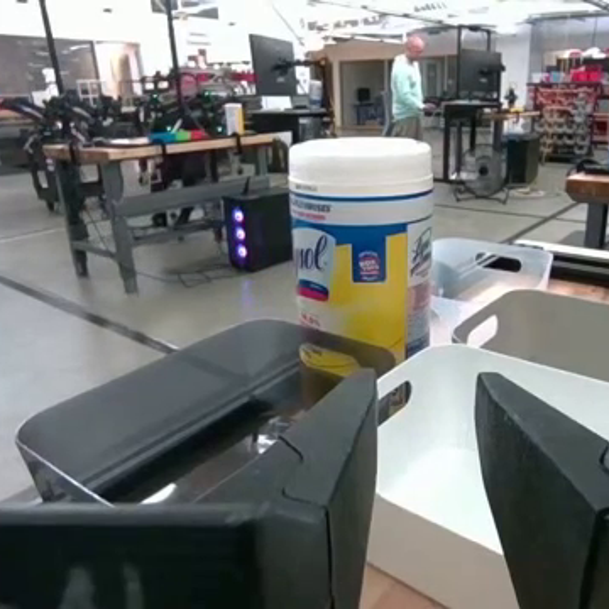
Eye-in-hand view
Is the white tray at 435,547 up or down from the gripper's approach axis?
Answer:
Down.
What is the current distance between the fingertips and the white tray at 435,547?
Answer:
0.181 m.
